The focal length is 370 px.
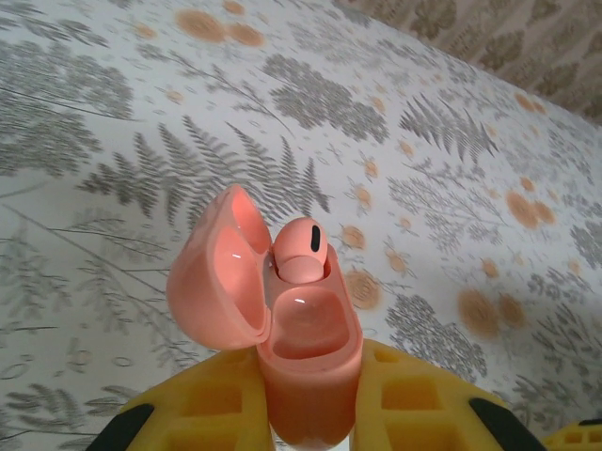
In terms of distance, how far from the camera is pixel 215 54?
11.83 inches

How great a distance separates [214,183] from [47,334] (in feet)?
0.397

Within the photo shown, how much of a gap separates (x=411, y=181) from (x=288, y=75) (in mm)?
147

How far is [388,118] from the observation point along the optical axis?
0.368 metres

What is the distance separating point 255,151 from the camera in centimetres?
26.5

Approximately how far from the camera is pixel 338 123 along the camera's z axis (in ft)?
1.069

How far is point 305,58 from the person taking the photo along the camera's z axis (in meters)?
0.356

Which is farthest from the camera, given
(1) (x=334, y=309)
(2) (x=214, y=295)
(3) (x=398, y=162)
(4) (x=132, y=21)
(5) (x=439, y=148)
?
(5) (x=439, y=148)

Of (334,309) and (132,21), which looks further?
(132,21)

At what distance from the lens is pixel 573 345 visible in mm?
315

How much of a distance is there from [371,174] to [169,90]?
0.169 meters

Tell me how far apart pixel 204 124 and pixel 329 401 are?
0.228 metres

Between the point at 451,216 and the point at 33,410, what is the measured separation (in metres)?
0.315

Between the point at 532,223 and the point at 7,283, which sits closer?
the point at 7,283

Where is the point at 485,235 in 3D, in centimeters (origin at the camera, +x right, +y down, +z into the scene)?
(16.9, 0.9, 34.0)

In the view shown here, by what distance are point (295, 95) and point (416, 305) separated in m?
0.201

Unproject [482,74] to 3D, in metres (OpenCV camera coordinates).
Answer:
(0.268, -0.228, 0.547)

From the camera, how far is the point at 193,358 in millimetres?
179

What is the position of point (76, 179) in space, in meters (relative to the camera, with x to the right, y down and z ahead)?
(-0.124, -0.025, 0.197)

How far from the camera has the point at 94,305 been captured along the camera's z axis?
0.562 feet

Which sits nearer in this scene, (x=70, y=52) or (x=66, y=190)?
(x=66, y=190)

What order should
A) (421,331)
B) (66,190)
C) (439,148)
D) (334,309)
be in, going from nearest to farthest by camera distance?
(334,309) < (66,190) < (421,331) < (439,148)

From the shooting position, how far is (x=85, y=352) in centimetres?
16.1
